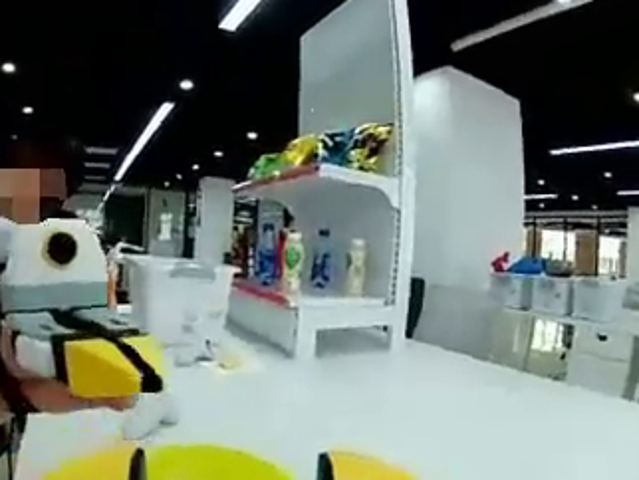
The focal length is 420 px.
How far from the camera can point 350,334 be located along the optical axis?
1508mm

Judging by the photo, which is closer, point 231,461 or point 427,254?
point 231,461

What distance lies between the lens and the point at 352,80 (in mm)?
1526

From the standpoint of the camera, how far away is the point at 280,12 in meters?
2.905

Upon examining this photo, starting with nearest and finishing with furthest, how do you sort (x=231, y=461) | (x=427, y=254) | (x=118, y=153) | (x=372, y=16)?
(x=231, y=461)
(x=372, y=16)
(x=427, y=254)
(x=118, y=153)

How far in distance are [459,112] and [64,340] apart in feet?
10.504

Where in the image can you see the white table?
(618, 471)

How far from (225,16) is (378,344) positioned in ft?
7.306

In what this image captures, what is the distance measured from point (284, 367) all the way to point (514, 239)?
9.684ft

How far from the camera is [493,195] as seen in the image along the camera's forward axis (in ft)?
10.387

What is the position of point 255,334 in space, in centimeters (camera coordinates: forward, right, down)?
(137.3, -21.2, 31.8)

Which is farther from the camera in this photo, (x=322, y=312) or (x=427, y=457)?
(x=322, y=312)

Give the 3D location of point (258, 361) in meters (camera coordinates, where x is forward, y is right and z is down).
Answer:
(1.053, -0.152, 0.319)

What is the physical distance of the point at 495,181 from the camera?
3188 mm

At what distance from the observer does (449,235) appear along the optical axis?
2861 millimetres

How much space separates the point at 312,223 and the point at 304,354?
59.2cm

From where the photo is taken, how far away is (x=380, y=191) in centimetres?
126.5

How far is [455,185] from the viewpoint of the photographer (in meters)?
2.895
